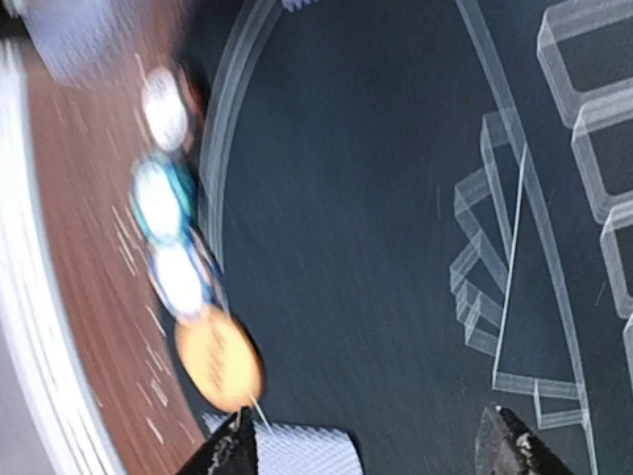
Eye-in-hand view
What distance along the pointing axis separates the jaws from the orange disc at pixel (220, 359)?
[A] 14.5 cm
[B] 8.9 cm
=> [B]
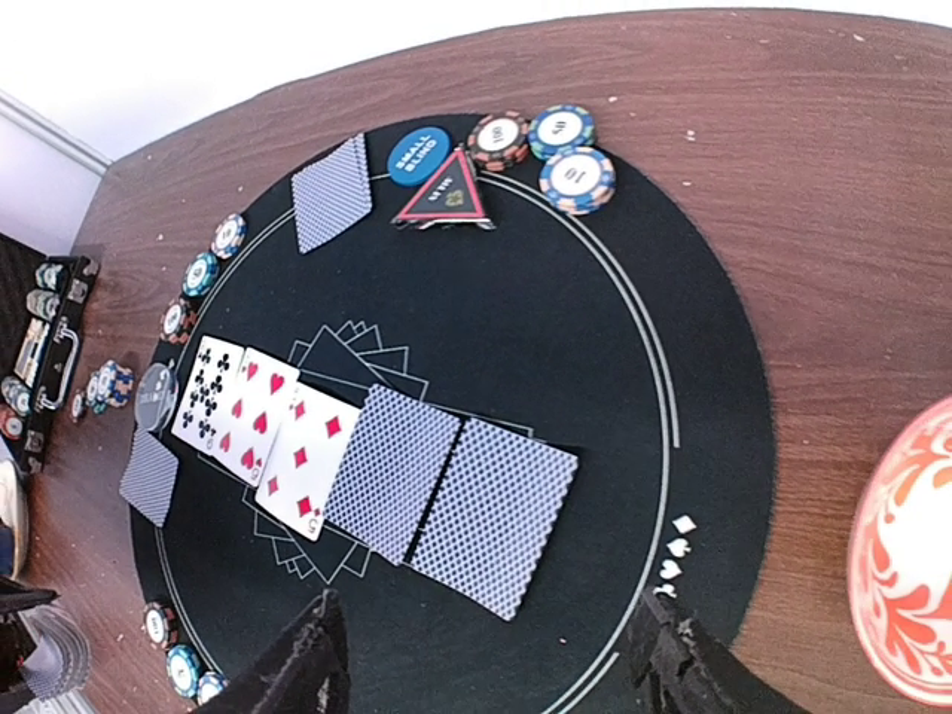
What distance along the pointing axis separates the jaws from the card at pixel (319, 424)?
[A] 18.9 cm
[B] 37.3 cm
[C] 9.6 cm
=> [A]
